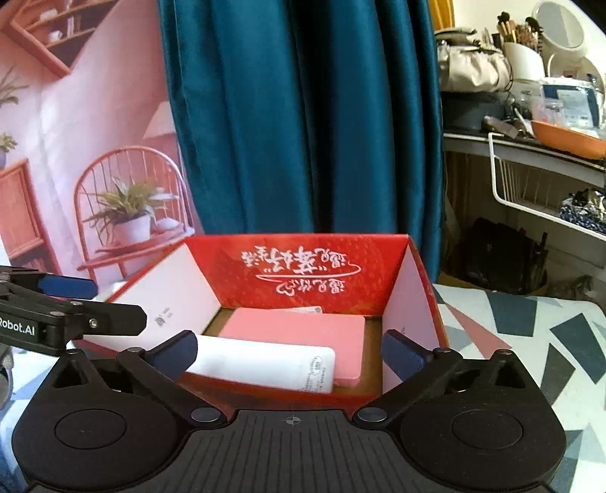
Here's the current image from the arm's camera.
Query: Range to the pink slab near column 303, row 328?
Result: About 34.1 cm
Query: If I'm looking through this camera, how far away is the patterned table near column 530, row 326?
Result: About 29.2 cm
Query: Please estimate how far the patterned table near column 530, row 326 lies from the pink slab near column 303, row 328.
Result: About 33.3 cm
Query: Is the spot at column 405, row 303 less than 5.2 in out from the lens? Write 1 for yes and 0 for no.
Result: 0
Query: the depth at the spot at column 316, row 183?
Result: About 47.0 cm
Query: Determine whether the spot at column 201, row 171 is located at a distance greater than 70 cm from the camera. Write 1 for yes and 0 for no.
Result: 0
